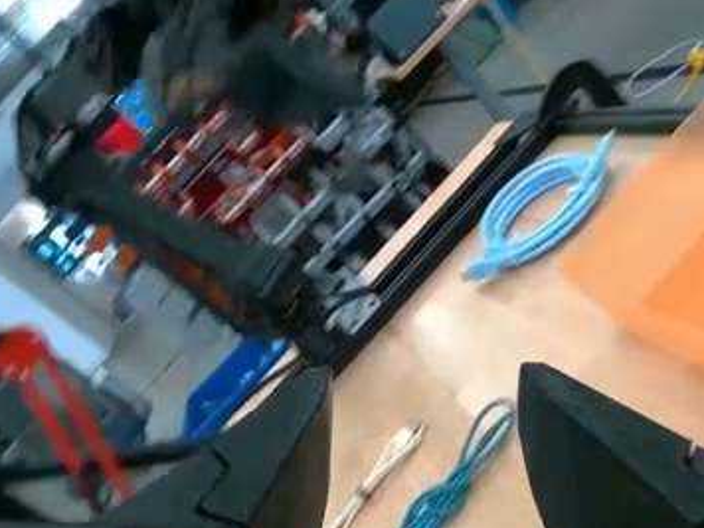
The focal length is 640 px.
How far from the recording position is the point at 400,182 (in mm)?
2492

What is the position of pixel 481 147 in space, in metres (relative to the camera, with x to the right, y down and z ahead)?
(0.177, -0.158, 0.874)

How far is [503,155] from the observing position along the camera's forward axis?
781 millimetres

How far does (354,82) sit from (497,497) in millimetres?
285

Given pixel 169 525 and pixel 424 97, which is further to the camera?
pixel 424 97

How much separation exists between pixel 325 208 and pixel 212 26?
78.35 inches

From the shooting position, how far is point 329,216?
2.426m

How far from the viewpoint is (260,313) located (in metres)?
0.689

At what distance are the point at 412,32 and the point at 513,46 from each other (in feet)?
7.968

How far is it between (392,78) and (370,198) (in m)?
0.467

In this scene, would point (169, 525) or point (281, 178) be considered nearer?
point (169, 525)

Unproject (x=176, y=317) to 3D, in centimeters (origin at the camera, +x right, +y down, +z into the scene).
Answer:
(-83.5, 25.7, 306.5)

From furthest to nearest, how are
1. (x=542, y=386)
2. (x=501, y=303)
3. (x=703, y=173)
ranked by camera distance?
(x=501, y=303) > (x=703, y=173) > (x=542, y=386)

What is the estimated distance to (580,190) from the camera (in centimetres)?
58.3

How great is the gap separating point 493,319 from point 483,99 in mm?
2638

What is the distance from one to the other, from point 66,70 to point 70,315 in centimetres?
458.3

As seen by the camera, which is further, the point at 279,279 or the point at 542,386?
the point at 279,279

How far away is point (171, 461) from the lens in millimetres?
707

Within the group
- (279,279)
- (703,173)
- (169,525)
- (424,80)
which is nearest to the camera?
(169,525)

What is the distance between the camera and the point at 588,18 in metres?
3.808

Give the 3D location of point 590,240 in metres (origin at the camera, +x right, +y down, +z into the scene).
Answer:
(0.165, -0.016, 0.441)

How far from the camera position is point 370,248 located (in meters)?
2.475

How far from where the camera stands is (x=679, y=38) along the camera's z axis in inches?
109.47
